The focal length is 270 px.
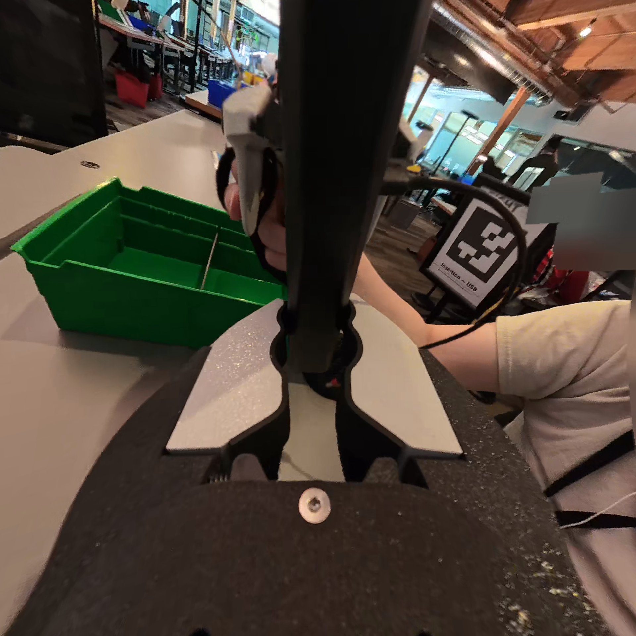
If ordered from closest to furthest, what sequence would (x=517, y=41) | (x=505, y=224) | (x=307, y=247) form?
(x=307, y=247), (x=505, y=224), (x=517, y=41)

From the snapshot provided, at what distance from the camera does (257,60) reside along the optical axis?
4.305 metres

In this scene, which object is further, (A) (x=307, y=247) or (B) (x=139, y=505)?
(A) (x=307, y=247)

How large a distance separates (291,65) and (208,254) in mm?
445

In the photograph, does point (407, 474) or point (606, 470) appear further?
point (606, 470)

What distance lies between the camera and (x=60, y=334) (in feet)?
0.932

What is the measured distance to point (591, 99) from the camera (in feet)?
16.125

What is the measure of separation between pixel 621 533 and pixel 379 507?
415mm

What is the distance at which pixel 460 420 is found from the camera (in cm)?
6.9

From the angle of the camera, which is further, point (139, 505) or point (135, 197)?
point (135, 197)

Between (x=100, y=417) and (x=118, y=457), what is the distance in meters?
0.247

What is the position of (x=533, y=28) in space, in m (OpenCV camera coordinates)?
(3.633, -4.865, 4.492)

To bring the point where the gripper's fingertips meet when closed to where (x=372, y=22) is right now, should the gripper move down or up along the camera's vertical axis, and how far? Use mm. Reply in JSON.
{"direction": "up", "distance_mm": 40}

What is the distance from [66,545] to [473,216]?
0.896 meters

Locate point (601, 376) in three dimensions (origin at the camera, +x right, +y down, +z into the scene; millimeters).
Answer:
(334, 69, 315)

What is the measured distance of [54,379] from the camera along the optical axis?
9.89 inches

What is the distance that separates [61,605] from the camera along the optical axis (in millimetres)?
40

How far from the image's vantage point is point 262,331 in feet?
0.330

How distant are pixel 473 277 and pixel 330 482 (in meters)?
0.835

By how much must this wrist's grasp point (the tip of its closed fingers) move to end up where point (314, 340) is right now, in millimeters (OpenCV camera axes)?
(-1, 19, -23)

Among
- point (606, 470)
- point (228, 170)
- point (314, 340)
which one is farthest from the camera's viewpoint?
point (606, 470)

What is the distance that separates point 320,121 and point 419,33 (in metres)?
0.021

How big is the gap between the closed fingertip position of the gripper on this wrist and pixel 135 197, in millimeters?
392

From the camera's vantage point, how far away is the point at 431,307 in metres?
2.434

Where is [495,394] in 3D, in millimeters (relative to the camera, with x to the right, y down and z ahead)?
(1319, 570, 1984)

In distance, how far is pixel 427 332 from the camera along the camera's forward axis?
16.19 inches

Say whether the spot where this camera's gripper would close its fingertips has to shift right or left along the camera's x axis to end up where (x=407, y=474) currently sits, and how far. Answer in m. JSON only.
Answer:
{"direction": "right", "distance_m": 0.022}
